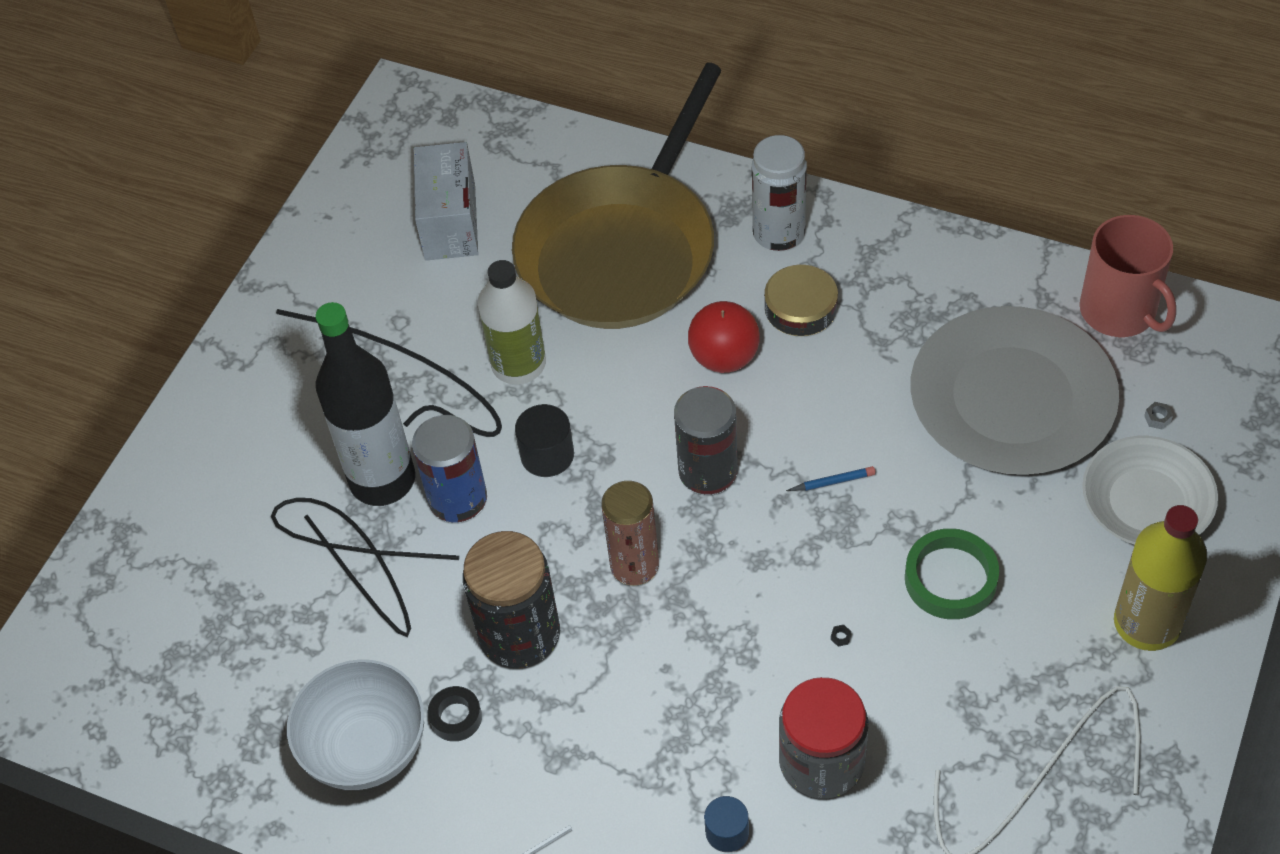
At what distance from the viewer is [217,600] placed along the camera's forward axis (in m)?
2.084

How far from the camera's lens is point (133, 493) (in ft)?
7.114

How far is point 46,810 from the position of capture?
160.7 centimetres

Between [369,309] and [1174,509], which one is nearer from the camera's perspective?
[1174,509]

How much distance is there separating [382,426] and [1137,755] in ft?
2.759

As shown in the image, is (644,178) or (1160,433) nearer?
(1160,433)

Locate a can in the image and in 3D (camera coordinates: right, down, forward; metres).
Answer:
(630, 532), at (-0.010, 0.108, 1.968)

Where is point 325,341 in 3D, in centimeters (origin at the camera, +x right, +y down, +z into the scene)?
(-31.6, -8.6, 193.2)

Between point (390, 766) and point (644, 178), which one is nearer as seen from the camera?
point (390, 766)

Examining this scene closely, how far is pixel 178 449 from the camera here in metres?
2.198

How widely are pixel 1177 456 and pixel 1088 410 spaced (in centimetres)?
11.0

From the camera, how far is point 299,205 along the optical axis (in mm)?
2395

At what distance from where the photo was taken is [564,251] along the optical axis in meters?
2.324

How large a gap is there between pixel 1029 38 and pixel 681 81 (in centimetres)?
60.7

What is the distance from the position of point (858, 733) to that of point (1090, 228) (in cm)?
148.4

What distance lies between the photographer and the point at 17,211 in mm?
3241

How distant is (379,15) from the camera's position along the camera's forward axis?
11.333 ft

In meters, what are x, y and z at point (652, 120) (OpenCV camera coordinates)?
(0.021, -0.521, 3.273)
